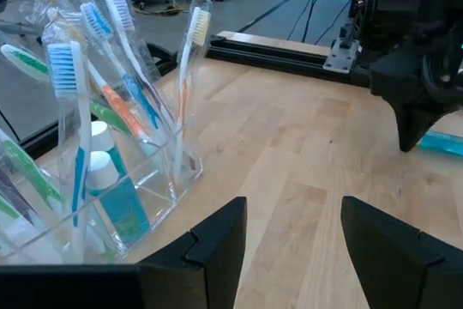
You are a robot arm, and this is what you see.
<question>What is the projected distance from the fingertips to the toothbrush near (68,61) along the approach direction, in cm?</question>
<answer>6.4 cm</answer>
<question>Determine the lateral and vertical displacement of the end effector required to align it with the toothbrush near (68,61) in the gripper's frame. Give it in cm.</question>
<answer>12.1 cm to the left, 5.3 cm up</answer>
